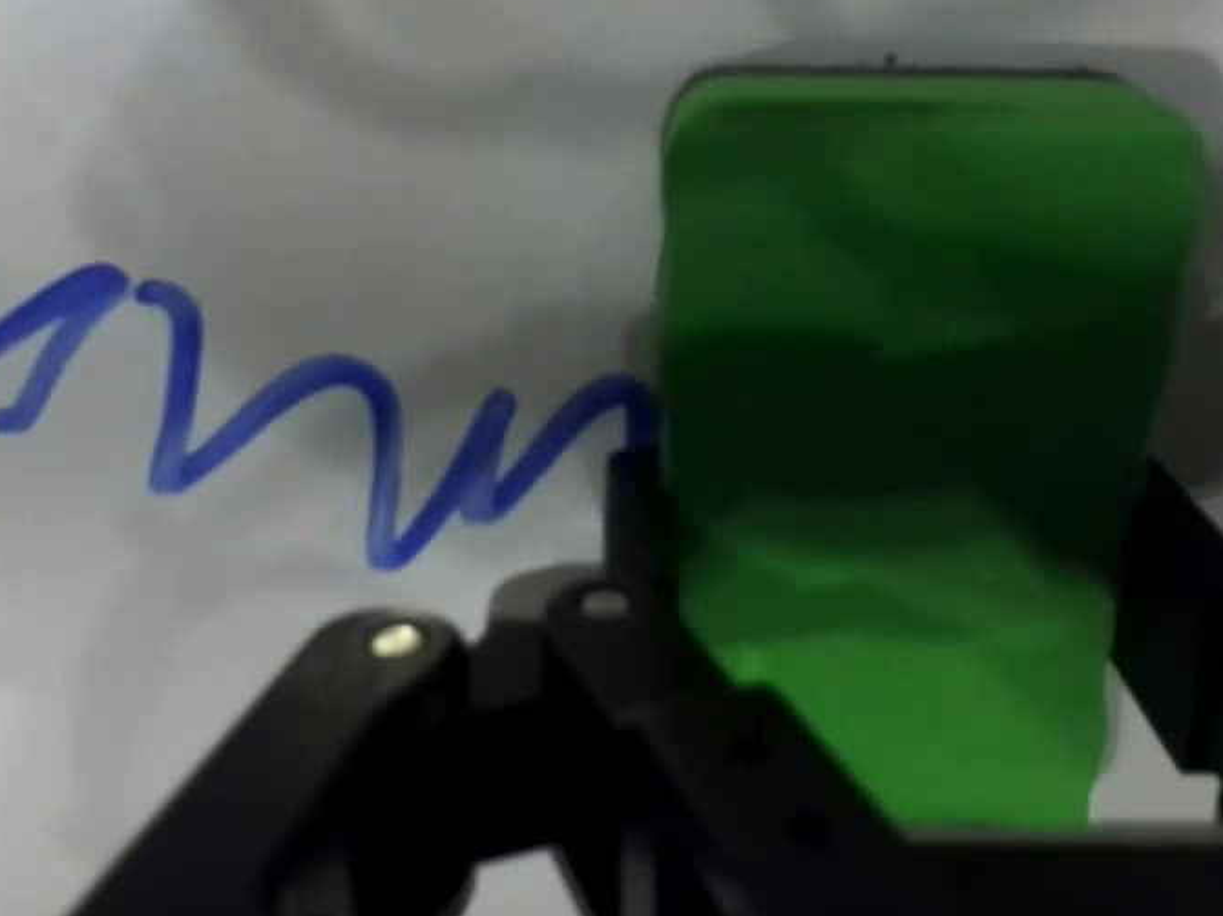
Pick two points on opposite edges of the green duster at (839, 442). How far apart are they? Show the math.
True size ≈ 5.3 cm
Opposite edges: (663, 435), (1147, 455)
Size in the image = √((1147 − 663)² + (455 − 435)²) = 484 px
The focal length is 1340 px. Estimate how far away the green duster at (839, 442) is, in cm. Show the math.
Distance from the camera = focal length × true size ÷ size in the image = 1340 × 5.3 ÷ 484 = 14.7 cm
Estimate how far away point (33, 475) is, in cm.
18.3
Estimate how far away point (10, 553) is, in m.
0.188
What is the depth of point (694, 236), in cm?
13.9
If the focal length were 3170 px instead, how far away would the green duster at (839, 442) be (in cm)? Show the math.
Distance from the camera = focal length × true size ÷ size in the image = 3170 × 5.3 ÷ 484 = 34.7 cm
